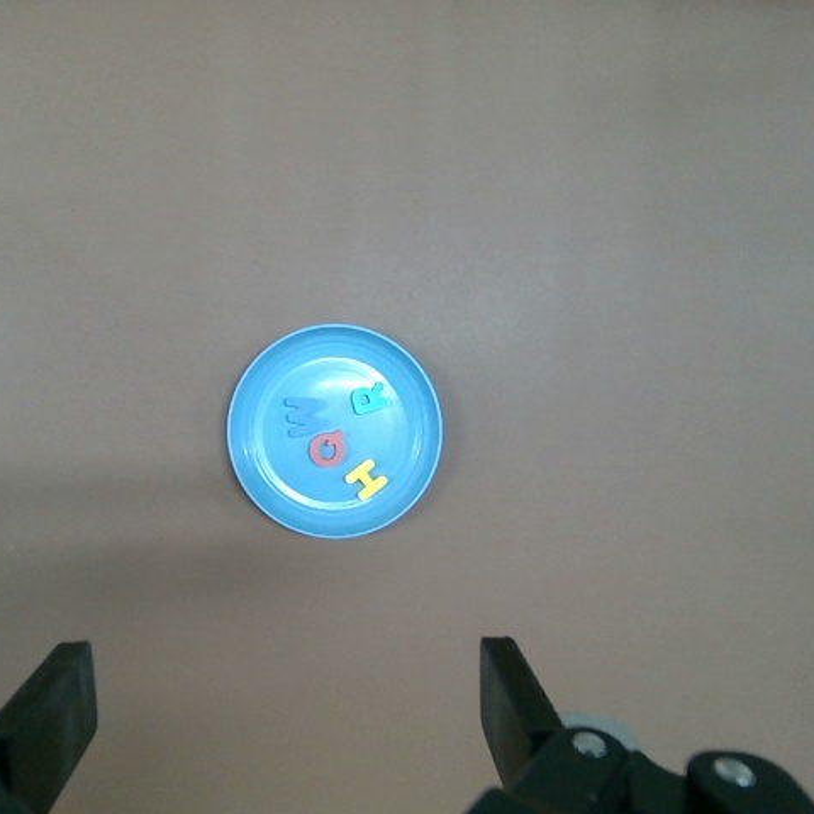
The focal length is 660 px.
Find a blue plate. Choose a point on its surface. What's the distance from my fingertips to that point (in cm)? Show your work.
Where the fingertips would meet: pixel (289, 648), depth ≈ 16.4 cm
Blue plate: pixel (334, 419), depth ≈ 61.9 cm
Ahead = object depth - fingertip depth = 61.9 - 16.4 = 45.5 cm
Right of the fingertips ≈ 1.3 cm
Down from the fingertips ≈ -5.0 cm
Total distance = √(ahead² + right² + down²) = √(45.5² + 1.3² + (-5.0)²) = 45.8 cm
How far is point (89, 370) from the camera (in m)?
0.622
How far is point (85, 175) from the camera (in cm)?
61.4
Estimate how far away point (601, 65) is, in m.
0.613
